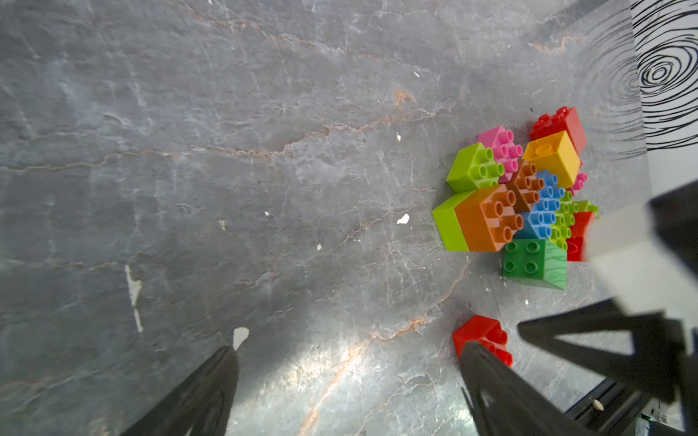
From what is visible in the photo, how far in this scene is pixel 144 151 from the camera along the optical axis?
0.337ft

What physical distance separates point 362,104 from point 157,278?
140mm

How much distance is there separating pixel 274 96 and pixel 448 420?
0.750ft

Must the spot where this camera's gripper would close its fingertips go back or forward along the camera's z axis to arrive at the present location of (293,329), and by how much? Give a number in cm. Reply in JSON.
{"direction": "forward", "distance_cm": 3.2}

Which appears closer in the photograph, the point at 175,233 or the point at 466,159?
the point at 175,233

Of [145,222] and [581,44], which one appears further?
[581,44]

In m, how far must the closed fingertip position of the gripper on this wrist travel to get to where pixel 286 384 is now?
0.050

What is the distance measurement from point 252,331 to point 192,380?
1.73 inches

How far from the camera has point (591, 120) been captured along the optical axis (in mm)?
352

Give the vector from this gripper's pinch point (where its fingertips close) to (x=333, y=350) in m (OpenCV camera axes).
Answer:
(-0.008, 0.018, 0.041)

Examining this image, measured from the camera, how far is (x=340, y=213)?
5.72 inches

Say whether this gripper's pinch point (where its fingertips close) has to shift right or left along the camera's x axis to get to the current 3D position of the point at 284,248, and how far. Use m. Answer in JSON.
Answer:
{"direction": "left", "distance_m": 0.032}

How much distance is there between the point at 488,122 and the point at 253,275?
9.22 inches

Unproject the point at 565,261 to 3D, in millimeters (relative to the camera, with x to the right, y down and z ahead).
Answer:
(189, 35, 211)

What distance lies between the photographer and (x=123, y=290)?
96 mm

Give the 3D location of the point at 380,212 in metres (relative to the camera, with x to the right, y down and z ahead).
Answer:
(0.022, -0.004, 0.159)

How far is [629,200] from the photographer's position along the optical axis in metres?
0.406

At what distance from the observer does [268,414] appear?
0.118 m

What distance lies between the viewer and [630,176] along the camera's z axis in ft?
1.372

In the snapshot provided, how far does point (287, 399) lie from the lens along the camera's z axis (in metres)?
0.123

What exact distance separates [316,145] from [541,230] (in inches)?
8.33

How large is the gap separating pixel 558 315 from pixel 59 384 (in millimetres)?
264

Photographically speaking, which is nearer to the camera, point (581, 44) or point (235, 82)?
point (235, 82)

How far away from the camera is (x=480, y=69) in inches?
8.88

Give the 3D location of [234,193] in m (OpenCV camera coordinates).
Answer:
(-0.054, -0.011, 0.118)

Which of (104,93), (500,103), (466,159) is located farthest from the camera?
(500,103)

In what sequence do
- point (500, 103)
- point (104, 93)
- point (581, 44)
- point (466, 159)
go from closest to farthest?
point (104, 93), point (466, 159), point (500, 103), point (581, 44)
